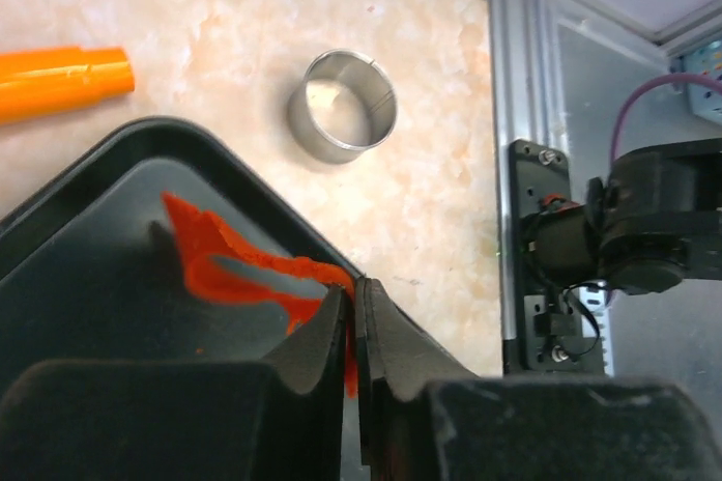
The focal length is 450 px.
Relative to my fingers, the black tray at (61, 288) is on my left.
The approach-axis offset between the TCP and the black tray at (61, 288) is 4.4 cm.
